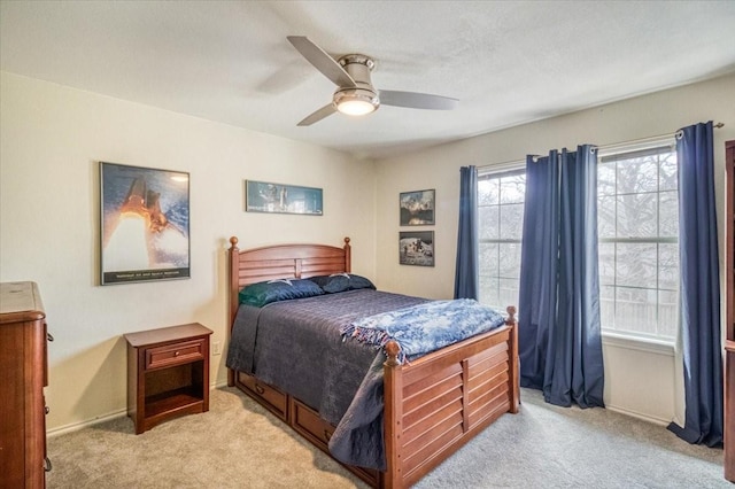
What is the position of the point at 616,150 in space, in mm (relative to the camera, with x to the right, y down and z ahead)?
(2113, -795, 2934)

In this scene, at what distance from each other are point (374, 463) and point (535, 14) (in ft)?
8.22

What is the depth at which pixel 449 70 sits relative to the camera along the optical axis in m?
2.37

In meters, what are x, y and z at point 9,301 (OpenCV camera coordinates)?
(-1.48, 0.23, 1.42)

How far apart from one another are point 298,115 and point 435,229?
2.09 meters

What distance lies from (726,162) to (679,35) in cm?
82

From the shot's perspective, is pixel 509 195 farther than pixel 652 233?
Yes

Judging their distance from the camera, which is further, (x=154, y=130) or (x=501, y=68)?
(x=154, y=130)

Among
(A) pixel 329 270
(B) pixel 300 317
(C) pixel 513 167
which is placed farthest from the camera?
(A) pixel 329 270

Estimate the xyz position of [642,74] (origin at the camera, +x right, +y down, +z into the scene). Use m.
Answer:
(1.94, -1.20, 2.44)

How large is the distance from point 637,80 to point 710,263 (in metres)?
1.40

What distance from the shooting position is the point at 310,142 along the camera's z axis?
4.16 metres

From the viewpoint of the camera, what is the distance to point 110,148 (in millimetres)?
2816

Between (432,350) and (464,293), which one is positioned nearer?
(432,350)

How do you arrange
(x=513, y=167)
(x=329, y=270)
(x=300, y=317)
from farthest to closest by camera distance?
(x=329, y=270) → (x=513, y=167) → (x=300, y=317)

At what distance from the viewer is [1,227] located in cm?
238

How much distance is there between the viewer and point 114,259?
2.82 meters

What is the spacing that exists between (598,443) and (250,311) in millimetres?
2930

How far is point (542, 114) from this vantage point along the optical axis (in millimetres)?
3219

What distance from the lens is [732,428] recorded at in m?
2.04

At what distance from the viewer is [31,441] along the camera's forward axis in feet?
3.75

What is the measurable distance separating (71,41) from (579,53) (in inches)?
120

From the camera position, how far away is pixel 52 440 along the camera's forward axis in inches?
98.1
